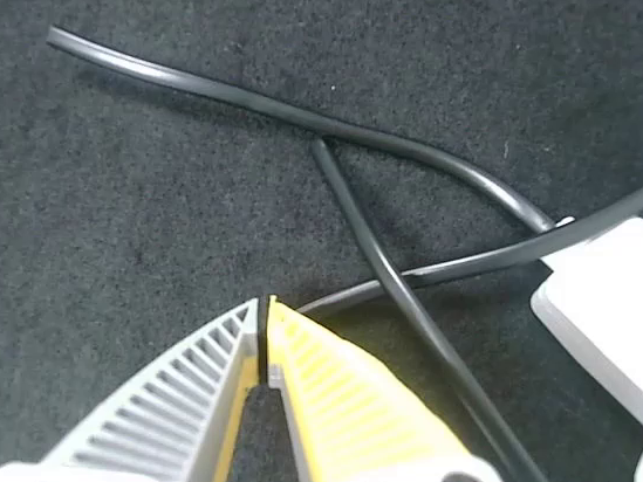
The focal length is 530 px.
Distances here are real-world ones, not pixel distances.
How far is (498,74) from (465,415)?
84 millimetres

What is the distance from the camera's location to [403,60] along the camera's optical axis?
135 mm

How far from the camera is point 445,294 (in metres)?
0.132

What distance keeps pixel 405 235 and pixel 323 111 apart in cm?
3.7

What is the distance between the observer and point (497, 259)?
0.122 meters

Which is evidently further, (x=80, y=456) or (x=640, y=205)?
(x=640, y=205)

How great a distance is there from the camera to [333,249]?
0.436ft

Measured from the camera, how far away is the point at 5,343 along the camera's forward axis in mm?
131

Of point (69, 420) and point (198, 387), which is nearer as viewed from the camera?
point (198, 387)

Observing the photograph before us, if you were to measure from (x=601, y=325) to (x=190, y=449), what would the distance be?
83mm

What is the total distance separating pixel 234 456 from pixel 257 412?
12 millimetres

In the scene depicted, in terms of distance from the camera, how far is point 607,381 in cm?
11.7

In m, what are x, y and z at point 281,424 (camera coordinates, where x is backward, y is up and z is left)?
(-0.130, -0.044, 0.010)

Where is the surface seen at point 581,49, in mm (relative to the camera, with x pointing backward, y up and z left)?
(-136, 48, -64)

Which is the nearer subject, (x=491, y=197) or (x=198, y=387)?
(x=198, y=387)

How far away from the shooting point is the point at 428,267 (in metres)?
0.130

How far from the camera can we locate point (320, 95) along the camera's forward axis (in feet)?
0.442

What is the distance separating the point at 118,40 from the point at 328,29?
54 millimetres

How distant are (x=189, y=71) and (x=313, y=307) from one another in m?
0.068

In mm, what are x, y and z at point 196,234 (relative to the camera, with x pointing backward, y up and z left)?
(-133, 2, 32)

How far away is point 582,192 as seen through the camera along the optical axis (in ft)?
0.440
